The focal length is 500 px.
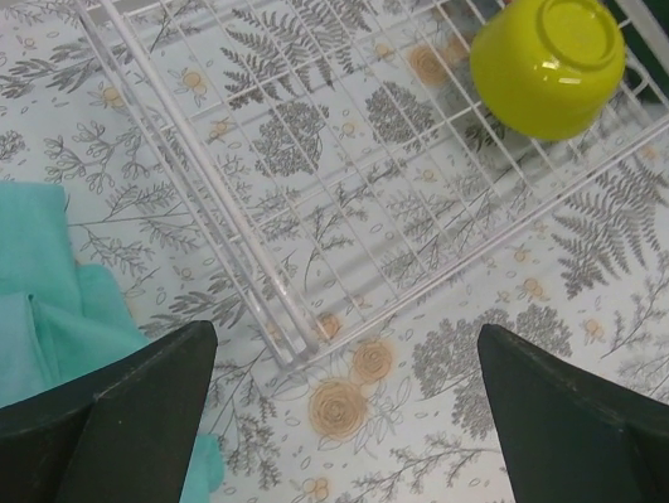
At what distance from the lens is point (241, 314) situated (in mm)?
337

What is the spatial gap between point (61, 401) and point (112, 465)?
0.048ft

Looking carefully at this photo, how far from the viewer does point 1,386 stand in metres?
0.26

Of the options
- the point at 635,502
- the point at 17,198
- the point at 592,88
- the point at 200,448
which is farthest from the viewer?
the point at 592,88

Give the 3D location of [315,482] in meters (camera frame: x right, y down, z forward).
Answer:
(-0.012, 0.150, 0.315)

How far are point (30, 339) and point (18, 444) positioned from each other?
0.22 m

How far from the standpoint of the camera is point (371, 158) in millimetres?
386

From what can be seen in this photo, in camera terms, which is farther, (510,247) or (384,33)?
(384,33)

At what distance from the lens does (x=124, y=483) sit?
91 millimetres

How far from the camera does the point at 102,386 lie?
0.305ft

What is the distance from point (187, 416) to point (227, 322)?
21.0cm

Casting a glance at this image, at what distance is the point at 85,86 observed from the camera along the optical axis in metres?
0.36

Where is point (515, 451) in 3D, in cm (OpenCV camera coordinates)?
(4.4, 4.8, 11.5)

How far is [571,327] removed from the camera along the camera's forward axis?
0.38 metres

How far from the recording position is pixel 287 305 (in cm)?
20.2

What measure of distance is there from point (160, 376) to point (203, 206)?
24.0 centimetres

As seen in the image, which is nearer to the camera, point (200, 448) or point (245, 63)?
point (200, 448)

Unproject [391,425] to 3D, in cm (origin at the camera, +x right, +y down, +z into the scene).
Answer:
(3.9, 11.9, 33.3)

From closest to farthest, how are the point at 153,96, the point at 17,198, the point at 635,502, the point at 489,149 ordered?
the point at 635,502 < the point at 17,198 < the point at 153,96 < the point at 489,149

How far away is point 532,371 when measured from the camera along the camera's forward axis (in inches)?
4.14

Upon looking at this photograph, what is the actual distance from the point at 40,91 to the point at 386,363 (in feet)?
1.01

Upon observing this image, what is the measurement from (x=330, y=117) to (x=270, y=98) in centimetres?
4.8

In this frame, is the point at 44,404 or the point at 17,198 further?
the point at 17,198
